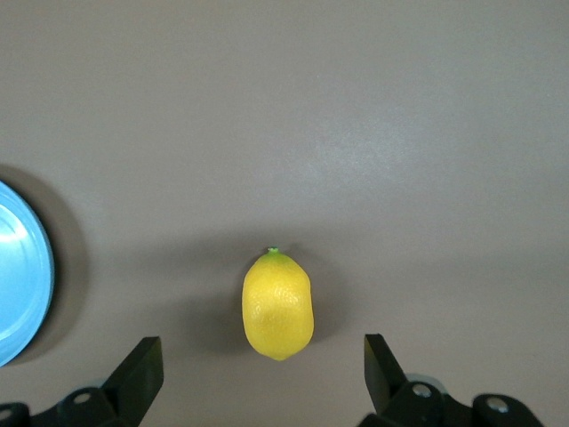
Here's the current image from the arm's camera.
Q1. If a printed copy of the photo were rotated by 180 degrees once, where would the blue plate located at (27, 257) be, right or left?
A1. Right

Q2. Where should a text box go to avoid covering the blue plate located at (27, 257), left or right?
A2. Right

